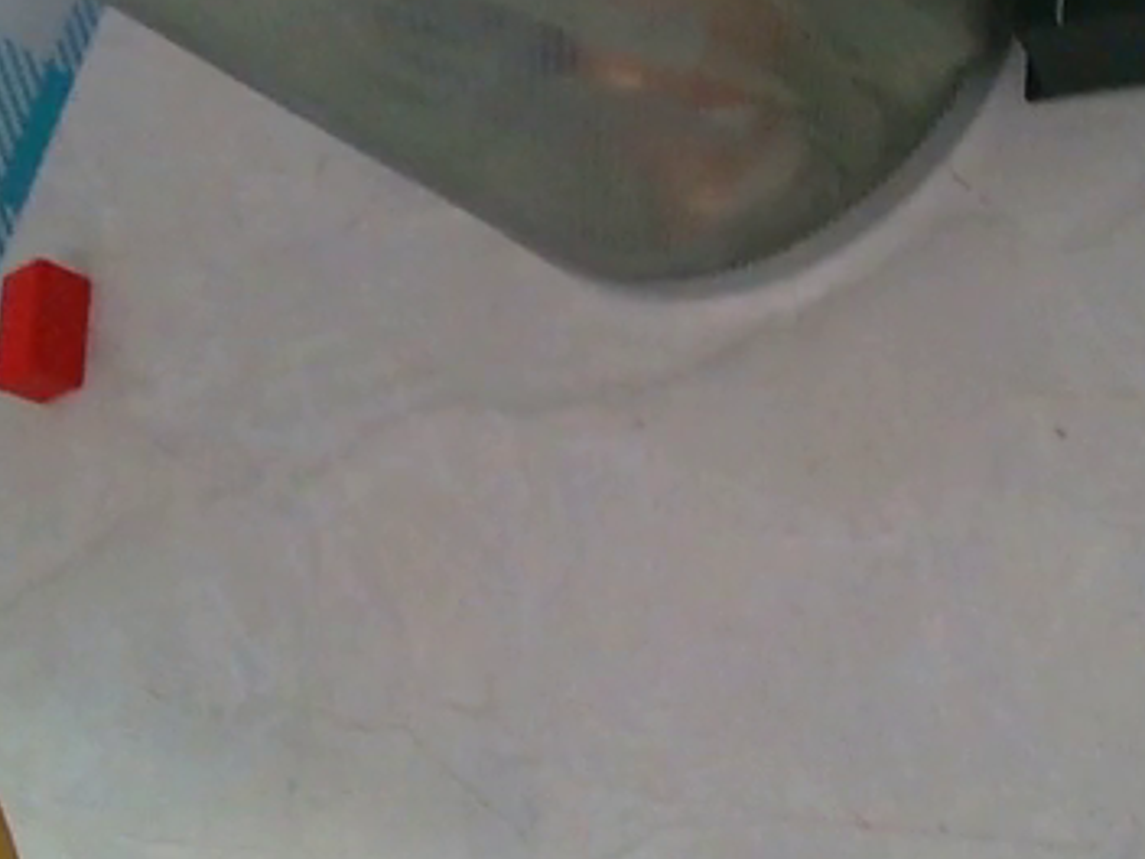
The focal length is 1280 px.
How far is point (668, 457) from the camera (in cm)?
41.9
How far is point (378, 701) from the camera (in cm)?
44.8
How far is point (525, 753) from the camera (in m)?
0.410
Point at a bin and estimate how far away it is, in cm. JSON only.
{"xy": [580, 73], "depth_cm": 30.8}
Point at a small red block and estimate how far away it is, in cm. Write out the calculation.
Position in the image: (40, 327)
Edges: (34, 401), (52, 263)
Size in the image = √((52 - 34)² + (401 - 263)²) = 139 px
True size ≈ 6.6 cm
Depth = focal length × true size / size in the image = 1280 × 6.6 / 139 = 60.8 cm
